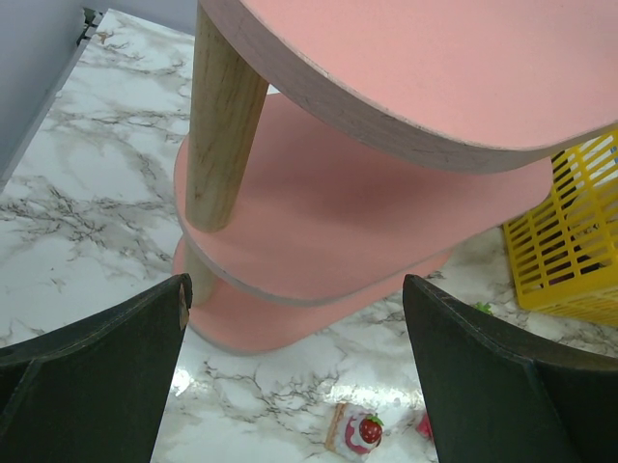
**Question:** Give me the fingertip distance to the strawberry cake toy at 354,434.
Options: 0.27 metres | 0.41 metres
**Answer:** 0.27 metres

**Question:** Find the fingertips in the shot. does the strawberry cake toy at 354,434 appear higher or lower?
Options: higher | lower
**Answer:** lower

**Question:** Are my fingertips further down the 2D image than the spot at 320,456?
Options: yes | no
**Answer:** no

